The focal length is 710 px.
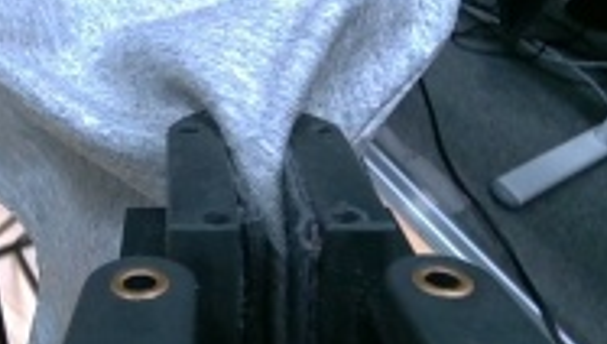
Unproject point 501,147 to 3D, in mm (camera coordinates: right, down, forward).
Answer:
(422, -57, 1627)

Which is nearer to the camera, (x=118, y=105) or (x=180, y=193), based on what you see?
(x=180, y=193)

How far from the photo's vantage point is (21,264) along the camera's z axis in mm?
387

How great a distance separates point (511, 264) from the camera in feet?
4.640

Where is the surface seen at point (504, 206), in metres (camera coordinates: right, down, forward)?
(0.395, 0.065, 1.511)

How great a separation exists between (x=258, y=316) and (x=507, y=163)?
1564 millimetres

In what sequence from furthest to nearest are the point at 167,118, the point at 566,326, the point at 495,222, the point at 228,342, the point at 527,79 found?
the point at 527,79 > the point at 495,222 > the point at 566,326 > the point at 167,118 > the point at 228,342

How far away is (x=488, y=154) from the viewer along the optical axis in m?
1.597

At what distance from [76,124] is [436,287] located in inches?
3.23

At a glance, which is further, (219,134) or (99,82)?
(99,82)

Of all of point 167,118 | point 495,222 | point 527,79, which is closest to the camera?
point 167,118

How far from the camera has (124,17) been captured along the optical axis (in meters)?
0.163

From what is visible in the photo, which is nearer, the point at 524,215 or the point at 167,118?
the point at 167,118

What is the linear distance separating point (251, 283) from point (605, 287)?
1488 mm

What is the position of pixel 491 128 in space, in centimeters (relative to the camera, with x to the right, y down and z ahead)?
(41.1, -10.2, 166.2)

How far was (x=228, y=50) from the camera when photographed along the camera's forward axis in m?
0.117

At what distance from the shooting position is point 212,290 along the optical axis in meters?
0.079

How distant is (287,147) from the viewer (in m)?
0.098

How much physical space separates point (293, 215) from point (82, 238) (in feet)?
0.291

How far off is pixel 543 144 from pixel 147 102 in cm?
164.4

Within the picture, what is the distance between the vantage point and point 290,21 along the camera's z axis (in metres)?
0.125

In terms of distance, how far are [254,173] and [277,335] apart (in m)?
0.021

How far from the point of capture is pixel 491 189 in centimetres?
151.3
